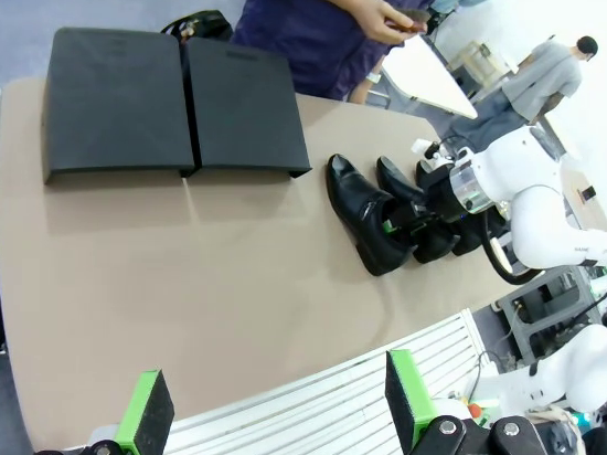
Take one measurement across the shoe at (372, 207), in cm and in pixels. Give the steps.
True span ~ 10.4 cm
Endpoints: (345, 223), (392, 196)
Apparent span = sqrt((392 - 345)**2 + (223 - 196)**2) = 54 px
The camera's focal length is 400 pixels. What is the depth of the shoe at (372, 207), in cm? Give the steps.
Depth = focal length * true span / apparent span = 400 * 10.4 / 54 = 77.0 cm
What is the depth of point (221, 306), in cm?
57.7
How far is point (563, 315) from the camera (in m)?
2.01
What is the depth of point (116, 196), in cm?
56.6
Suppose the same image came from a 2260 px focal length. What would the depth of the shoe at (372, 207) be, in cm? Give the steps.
Depth = focal length * true span / apparent span = 2260 * 10.4 / 54 = 435.3 cm
